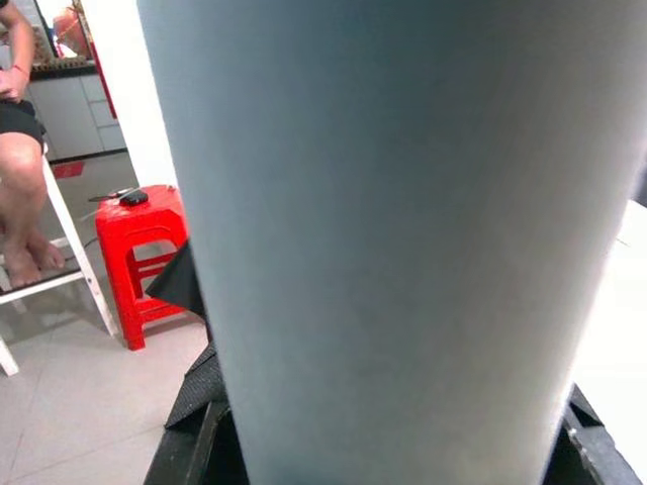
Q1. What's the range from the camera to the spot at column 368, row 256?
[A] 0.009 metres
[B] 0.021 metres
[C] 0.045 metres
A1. C

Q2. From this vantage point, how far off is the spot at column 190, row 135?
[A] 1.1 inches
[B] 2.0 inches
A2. B

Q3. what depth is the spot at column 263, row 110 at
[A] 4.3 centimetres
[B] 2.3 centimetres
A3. A

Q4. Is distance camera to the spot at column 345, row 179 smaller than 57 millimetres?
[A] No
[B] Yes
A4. B

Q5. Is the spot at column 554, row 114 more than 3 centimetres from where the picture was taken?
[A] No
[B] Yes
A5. B

